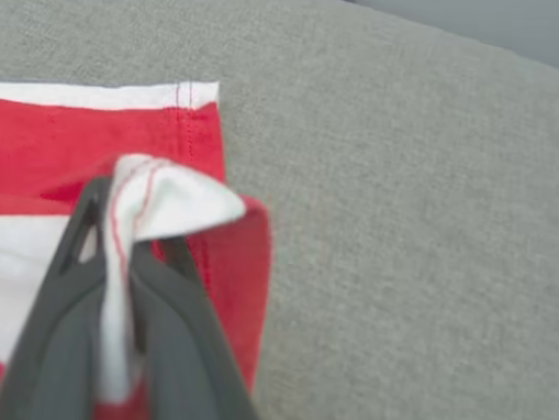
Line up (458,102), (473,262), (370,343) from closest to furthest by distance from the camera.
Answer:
(370,343) < (473,262) < (458,102)

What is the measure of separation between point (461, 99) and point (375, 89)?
0.04 meters

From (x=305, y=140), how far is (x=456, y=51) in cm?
11.0

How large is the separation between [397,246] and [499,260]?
37mm

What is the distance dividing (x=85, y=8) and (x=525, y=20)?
1.452 feet

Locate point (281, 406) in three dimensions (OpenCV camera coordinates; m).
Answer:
(0.000, 0.062, 0.182)

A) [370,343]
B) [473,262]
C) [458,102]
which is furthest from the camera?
[458,102]

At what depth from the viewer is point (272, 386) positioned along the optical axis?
0.18 meters

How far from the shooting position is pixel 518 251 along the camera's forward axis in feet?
0.75

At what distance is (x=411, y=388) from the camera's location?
19.5 cm

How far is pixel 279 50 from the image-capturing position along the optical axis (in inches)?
10.19

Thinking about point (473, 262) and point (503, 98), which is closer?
point (473, 262)

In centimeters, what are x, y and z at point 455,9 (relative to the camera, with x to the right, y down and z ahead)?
(16.5, -19.4, 56.1)

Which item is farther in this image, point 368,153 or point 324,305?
point 368,153

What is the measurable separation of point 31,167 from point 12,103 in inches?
1.34

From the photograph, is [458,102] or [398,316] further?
[458,102]

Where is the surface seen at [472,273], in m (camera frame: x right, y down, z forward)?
(0.067, 0.022, 0.220)

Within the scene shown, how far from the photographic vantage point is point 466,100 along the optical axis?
265mm

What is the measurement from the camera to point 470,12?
1.833ft

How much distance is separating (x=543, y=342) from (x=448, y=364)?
35 mm

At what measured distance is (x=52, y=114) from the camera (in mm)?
206

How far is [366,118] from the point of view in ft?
0.81

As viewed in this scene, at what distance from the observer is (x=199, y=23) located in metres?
0.26
